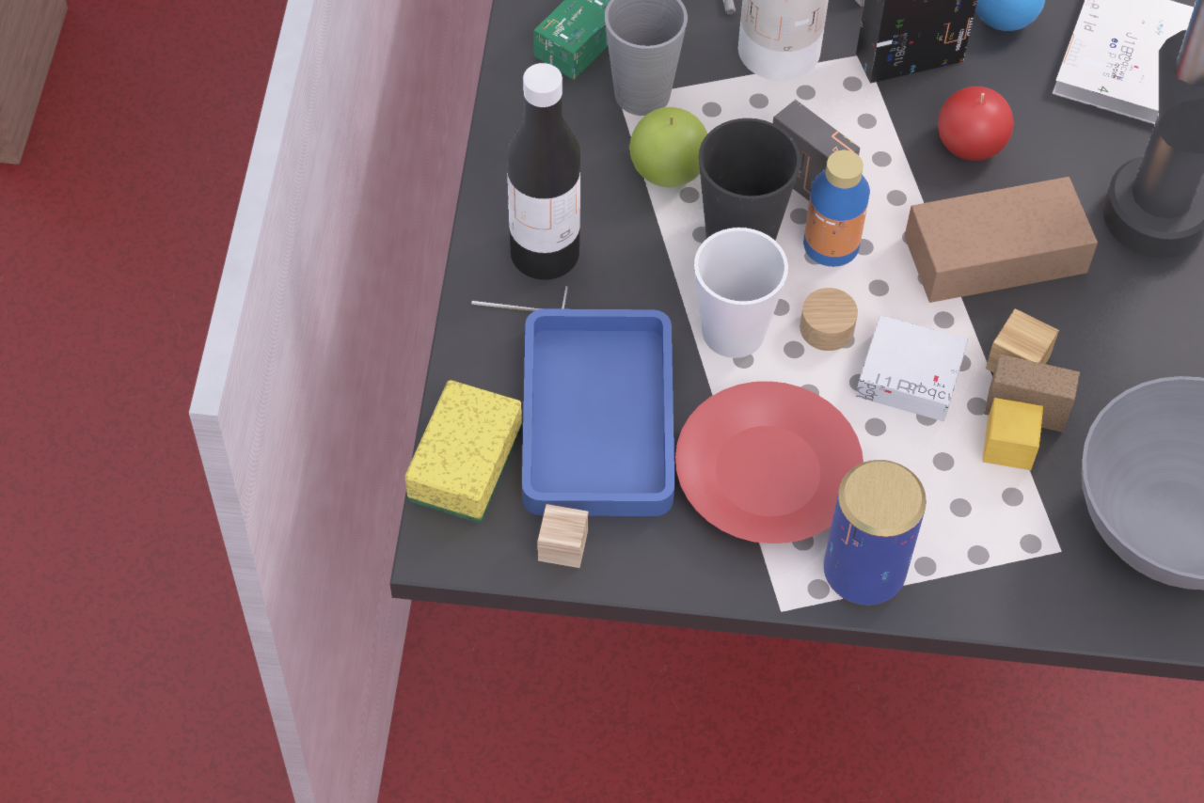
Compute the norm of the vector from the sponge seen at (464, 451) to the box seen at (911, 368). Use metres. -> about 0.38 meters
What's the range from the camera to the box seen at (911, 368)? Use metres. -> about 1.85 meters
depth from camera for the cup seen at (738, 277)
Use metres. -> about 1.88 meters
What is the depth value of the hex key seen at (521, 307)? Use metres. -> about 1.90 meters
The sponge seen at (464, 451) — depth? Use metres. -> about 1.79 meters
